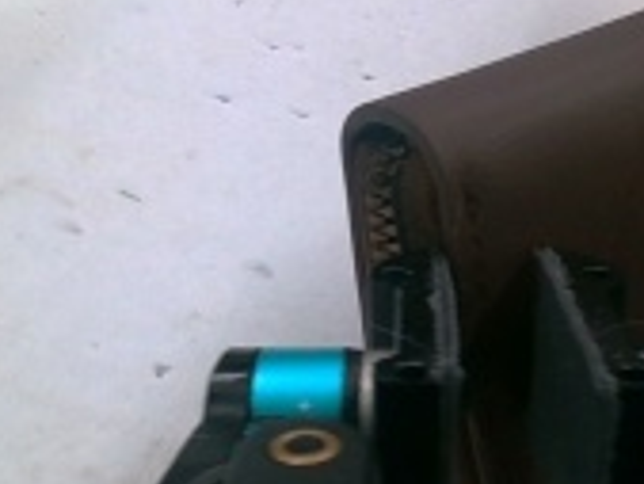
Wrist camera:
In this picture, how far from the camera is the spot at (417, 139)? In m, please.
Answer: 0.095m
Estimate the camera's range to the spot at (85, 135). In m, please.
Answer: 0.190m
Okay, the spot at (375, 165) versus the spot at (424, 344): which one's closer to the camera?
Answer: the spot at (424, 344)
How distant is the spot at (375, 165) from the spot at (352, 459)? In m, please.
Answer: 0.044m
